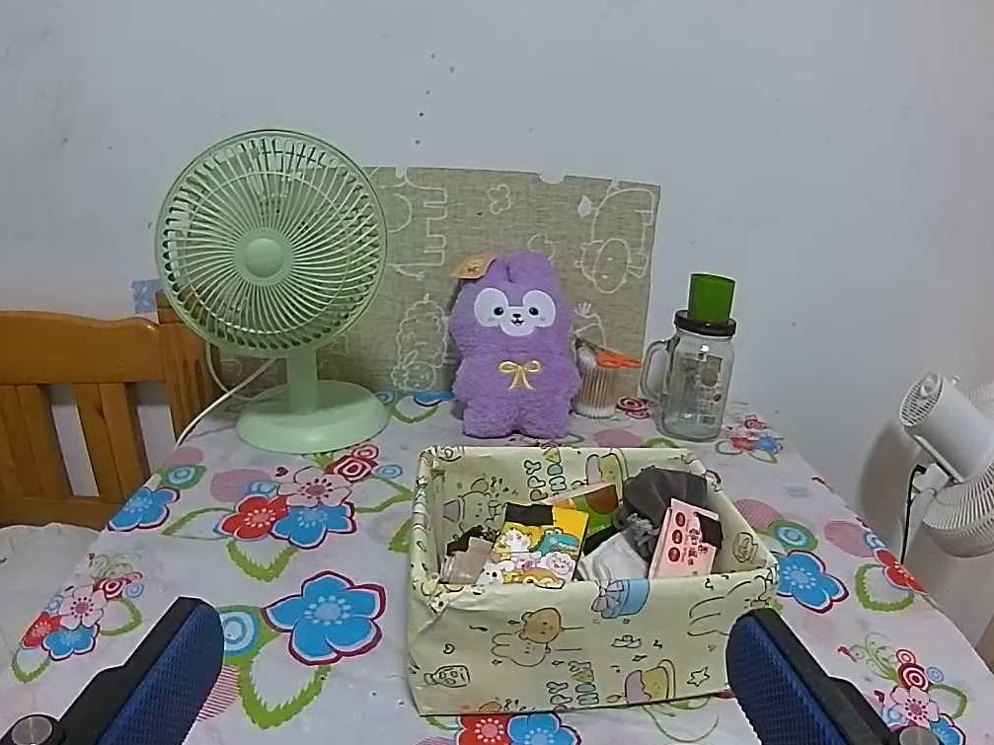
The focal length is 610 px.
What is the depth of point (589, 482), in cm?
42.9
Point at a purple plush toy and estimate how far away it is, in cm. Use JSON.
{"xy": [515, 351], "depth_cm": 65.8}
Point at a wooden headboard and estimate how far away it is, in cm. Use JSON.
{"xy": [1, 410], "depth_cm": 74.6}
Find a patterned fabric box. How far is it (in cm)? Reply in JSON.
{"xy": [563, 647], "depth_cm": 29.5}
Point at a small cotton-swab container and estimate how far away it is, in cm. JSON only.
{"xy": [597, 381], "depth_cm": 71.7}
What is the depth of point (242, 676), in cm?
34.0
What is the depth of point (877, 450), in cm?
87.0
